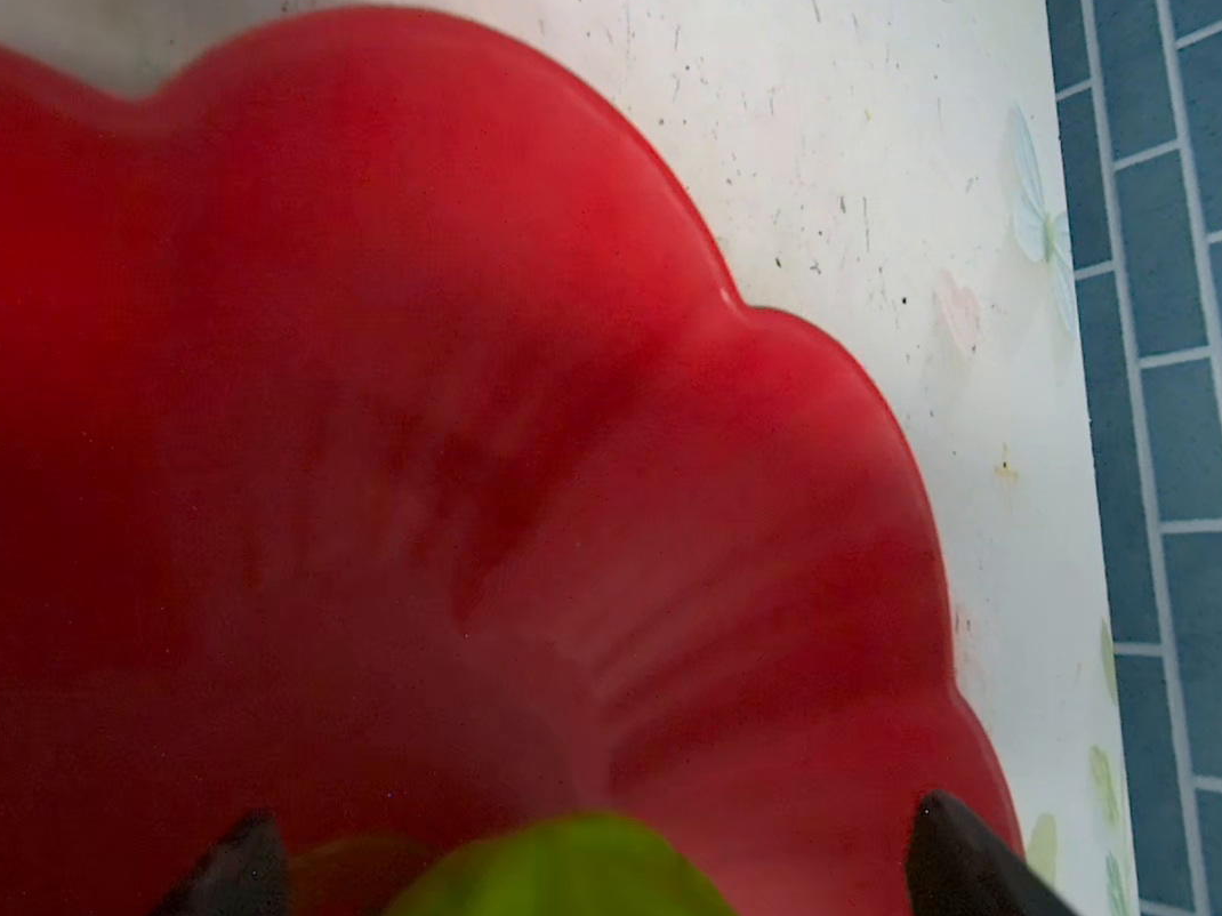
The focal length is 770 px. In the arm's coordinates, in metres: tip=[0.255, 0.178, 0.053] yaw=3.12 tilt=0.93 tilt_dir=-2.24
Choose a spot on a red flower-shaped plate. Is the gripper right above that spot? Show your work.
Red flower-shaped plate: pixel (88, 471)
Spot straight below the gripper: (406, 775)
Error right in the image ≈ -0.053 m
Error up in the image ≈ 0.041 m
Image right, in the arm's axes = (cos(yaw), sin(yaw)) = (cos(3.12), sin(3.12)) = (-1.000, 0.022)
Image up, in the arm's axes = (-sin(yaw), cos(yaw)) = (-0.022, -1.000)
Move = error right · image right + error up · image up = -0.053 · (-1.000, 0.022) + 0.041 · (-0.022, -1.000) = (0.052, -0.042) m
Target = tip + move = (0.255, 0.178) + (0.052, -0.042) = (0.307, 0.136) m
Distance to move = √(0.052² + (-0.042)²) = 0.067 m
Lined up (within 0.02 m)? 0.067 ≥ 0.02, so no
